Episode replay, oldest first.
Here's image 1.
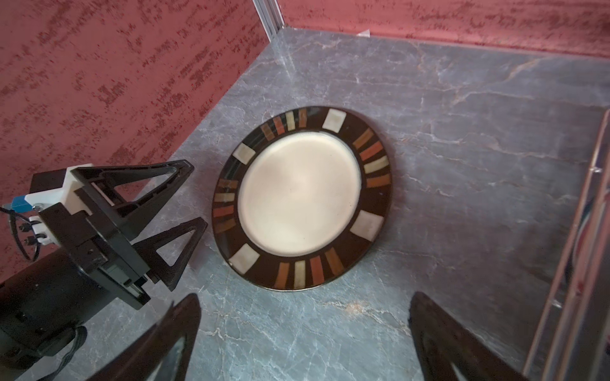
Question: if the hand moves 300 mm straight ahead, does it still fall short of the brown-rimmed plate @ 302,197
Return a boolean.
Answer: false

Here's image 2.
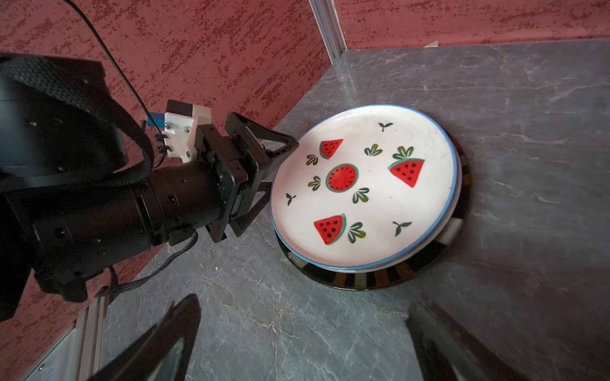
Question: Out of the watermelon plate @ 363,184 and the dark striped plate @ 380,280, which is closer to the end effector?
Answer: the dark striped plate

